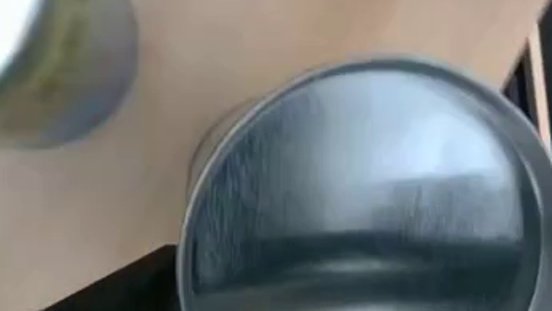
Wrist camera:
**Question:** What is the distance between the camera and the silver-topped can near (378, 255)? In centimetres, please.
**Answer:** The silver-topped can near (378, 255) sits about 9 centimeters away.

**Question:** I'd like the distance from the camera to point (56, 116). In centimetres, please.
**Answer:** Point (56, 116) sits about 12 centimeters away.

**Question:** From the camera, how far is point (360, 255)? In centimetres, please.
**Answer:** Its depth is about 9 centimeters.

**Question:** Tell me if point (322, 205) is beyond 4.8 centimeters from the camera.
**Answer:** yes

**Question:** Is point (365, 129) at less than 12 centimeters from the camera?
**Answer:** yes

